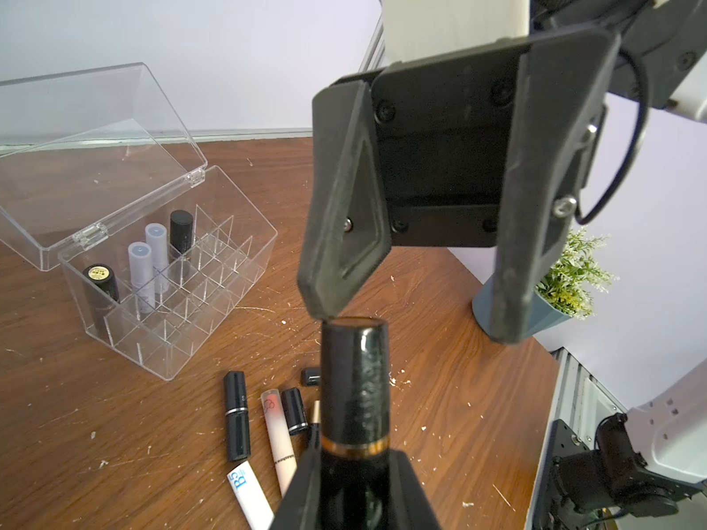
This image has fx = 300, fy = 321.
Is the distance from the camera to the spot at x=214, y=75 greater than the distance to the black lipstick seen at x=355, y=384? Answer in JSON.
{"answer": true}
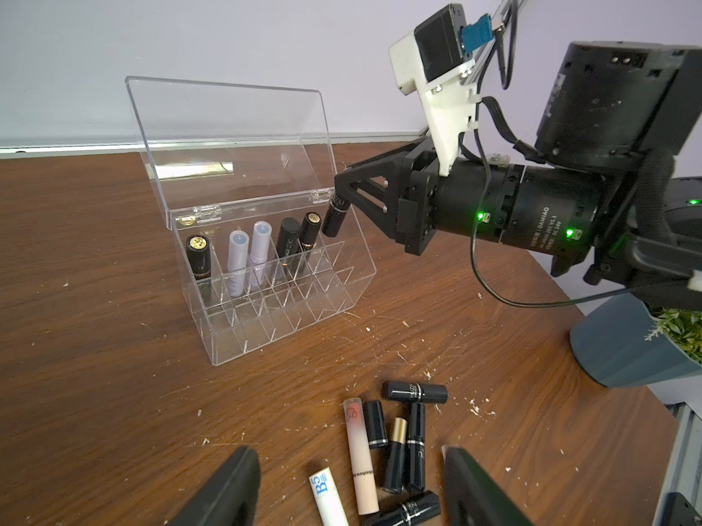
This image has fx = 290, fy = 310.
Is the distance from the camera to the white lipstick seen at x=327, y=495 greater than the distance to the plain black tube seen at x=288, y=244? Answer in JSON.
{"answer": false}
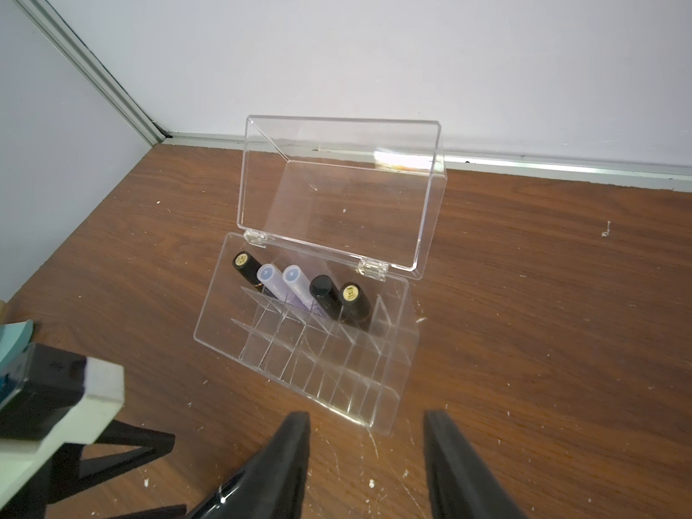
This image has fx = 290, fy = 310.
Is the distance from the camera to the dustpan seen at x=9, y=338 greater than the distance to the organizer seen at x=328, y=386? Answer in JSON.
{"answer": true}
